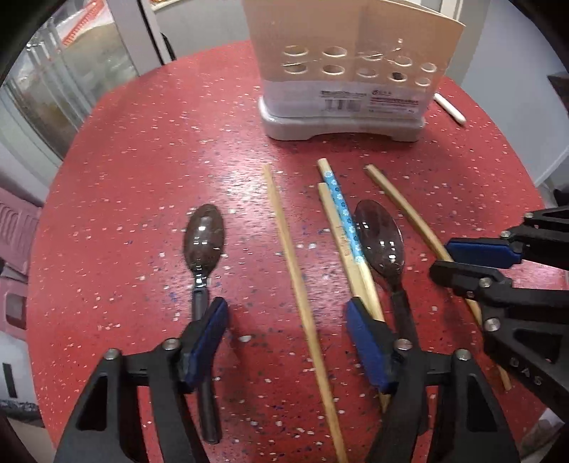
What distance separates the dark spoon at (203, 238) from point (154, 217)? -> About 59mm
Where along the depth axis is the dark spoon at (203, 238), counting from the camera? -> About 153mm
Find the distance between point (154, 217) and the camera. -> About 165mm
